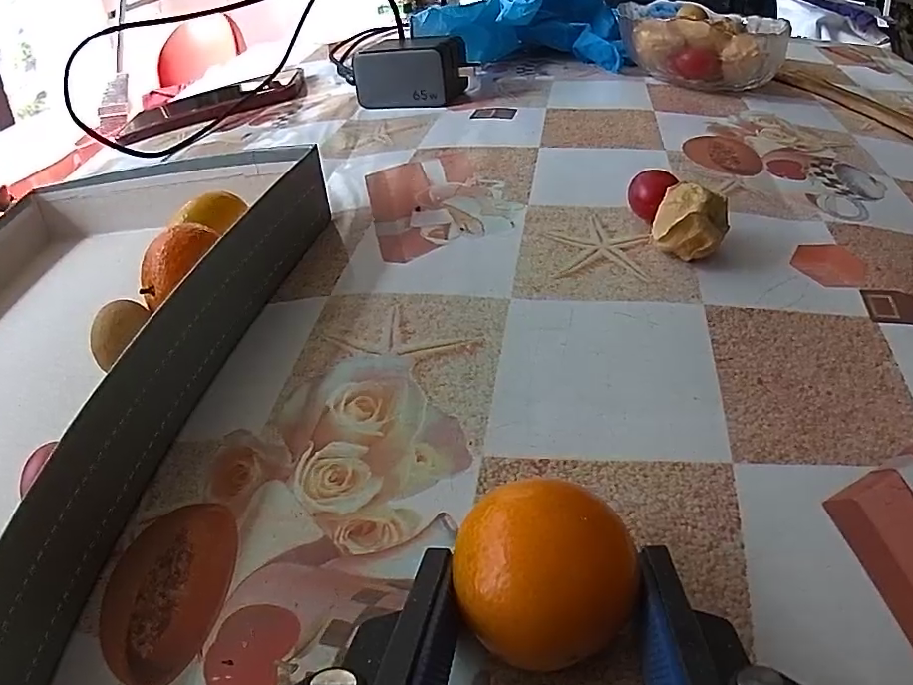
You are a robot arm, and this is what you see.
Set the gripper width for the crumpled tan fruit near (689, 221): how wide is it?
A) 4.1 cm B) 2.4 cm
B
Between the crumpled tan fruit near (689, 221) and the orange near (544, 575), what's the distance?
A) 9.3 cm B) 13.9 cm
B
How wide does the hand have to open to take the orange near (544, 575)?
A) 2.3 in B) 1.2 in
B
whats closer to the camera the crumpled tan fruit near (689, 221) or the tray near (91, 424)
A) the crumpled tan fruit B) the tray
B
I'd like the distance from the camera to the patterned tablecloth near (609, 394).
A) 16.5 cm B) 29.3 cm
A
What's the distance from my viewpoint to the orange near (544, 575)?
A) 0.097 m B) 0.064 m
A
